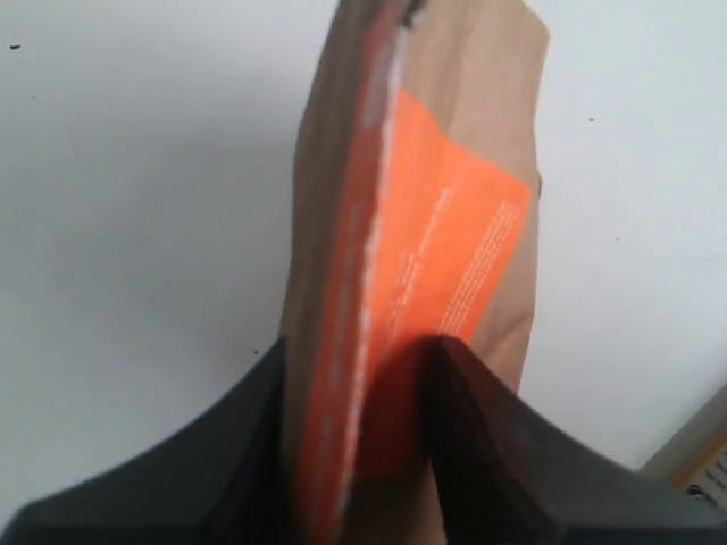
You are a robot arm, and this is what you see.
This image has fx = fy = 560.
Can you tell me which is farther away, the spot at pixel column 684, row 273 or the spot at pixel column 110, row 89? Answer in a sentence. The spot at pixel column 110, row 89 is the more distant one.
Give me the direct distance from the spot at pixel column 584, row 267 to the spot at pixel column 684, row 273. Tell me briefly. Roughly 3.4 cm in a straight line.
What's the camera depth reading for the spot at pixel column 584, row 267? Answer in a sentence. The camera is 20.9 cm from the spot at pixel column 584, row 267.
